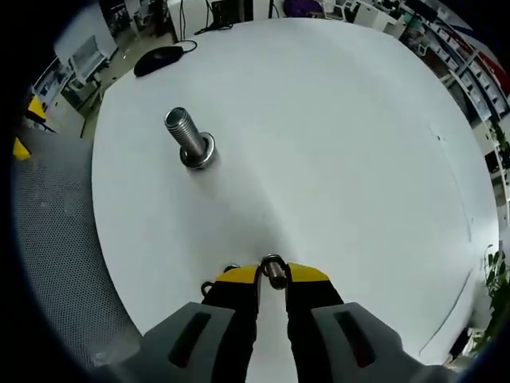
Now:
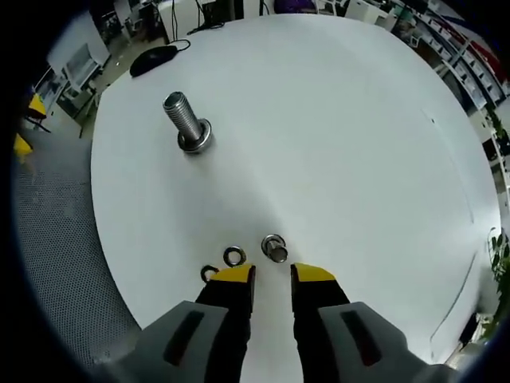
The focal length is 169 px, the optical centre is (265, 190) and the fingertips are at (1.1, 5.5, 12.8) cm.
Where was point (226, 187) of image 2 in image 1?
[229, 204]
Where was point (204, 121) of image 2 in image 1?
[207, 136]
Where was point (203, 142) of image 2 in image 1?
[207, 158]
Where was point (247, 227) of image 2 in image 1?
[248, 245]
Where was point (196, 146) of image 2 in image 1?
[199, 162]
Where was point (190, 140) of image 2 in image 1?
[193, 156]
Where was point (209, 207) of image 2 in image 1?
[212, 224]
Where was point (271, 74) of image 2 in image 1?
[279, 84]
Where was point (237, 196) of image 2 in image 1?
[240, 214]
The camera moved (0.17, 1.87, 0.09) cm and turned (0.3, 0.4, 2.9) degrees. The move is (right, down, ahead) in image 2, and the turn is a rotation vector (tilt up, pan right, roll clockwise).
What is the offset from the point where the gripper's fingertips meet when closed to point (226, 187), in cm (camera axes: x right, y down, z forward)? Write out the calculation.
Same point in image 1: (229, 204)
Lens distortion: small
Without the rotation = (229, 204) rotated by (-0.3, -0.4, -2.9) degrees = (229, 207)
Disparity in y = 207 - 187 = 20 px
Pixels from centre = 207 - 190 = 17 px
Depth = (focal length × move down - pixels from centre × move ahead) / disparity = (169 × 1.87 - 17 × 0.09) / 20 = (316.03 - 1.53) / 20 = 314.5 / 20 = 15.7 cm
Right of the camera = (x - centre x) × depth / focal length = (226 - 265) × 15.7 / 169 = -3.6 cm
Down from the camera = (y - centre y) × depth / focal length = (187 - 190) × 15.7 / 169 = -0.3 cm
From the fingertips = (right, down, depth) - fingertips = (-3.6, -0.3, 15.7) - (1.1, 5.5, 12.8) = (-4.7, -5.8, 2.9) cm
Between the fingers? no
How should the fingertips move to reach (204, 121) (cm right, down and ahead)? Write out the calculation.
Same point in image 1: (207, 136)
Lens distortion: too large to triangulate
Estimated depth ≈ 14.7 cm
Right of the camera ≈ -5.9 cm
Down from the camera ≈ -6.7 cm
From the fingertips = (right, down, depth) - fingertips = (-5.9, -6.7, 14.7) - (1.1, 5.5, 12.8) = (-7.0, -12.2, 1.9) cm
Between the fingers? no
